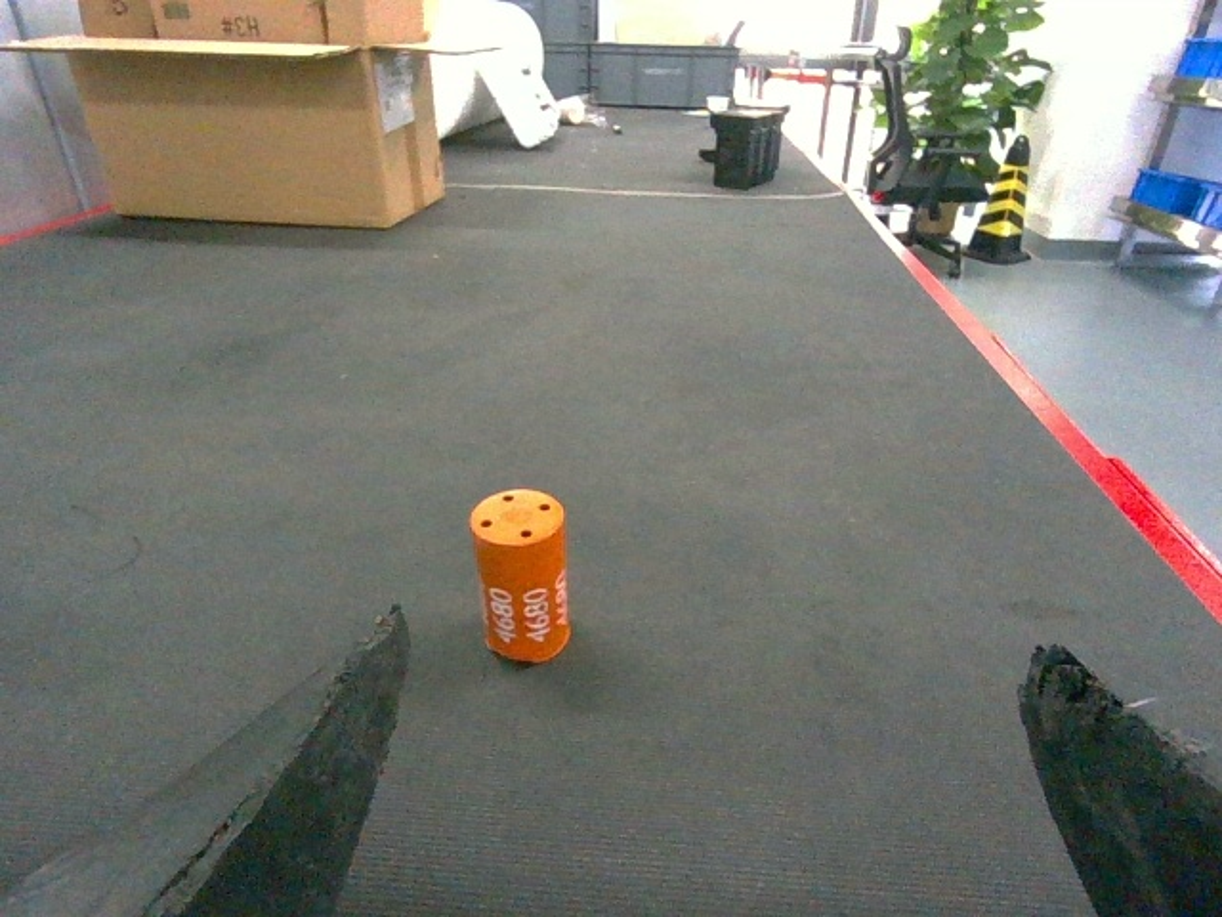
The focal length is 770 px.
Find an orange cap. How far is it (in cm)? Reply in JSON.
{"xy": [516, 524], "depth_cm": 36.3}
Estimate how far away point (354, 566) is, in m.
0.461
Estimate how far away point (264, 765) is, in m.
0.072
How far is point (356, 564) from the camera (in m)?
0.463
